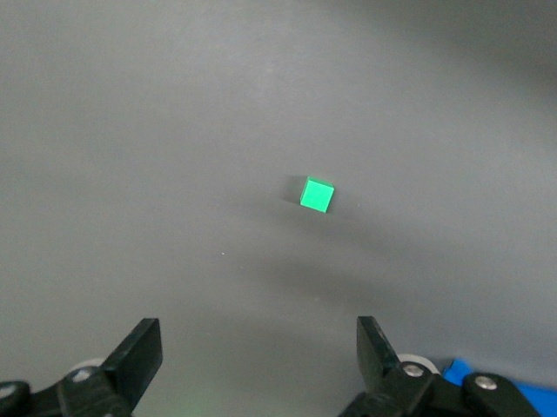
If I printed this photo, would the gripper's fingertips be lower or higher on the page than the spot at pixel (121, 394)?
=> Higher.
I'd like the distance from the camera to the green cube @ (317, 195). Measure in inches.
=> 18.2 inches.
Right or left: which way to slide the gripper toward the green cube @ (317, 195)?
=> Right.
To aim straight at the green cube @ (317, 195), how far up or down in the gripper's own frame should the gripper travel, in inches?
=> Up: 2.3 inches.
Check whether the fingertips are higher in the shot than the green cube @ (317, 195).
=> No.
